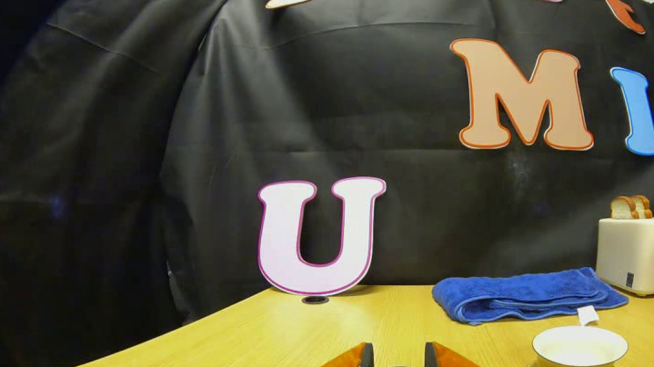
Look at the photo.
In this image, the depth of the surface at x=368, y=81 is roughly 64.3 cm.
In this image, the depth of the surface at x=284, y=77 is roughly 72.0 cm.
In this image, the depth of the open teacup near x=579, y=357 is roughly 12.1 cm.
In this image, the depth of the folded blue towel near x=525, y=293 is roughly 35.4 cm.
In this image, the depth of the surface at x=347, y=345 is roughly 30.0 cm.
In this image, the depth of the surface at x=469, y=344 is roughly 26.2 cm.
